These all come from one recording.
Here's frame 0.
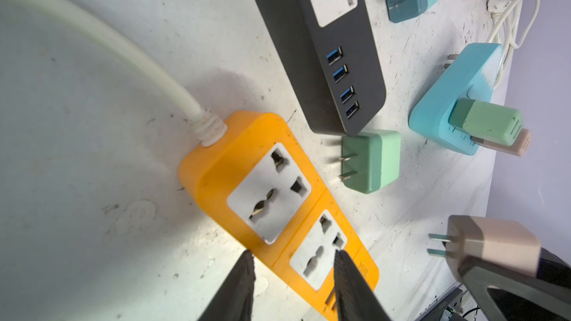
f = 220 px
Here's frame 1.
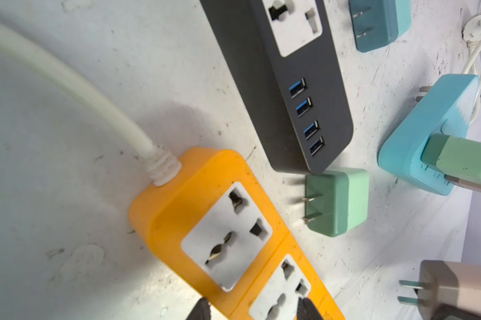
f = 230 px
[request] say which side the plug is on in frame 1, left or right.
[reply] Right.
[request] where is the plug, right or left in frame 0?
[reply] Right.
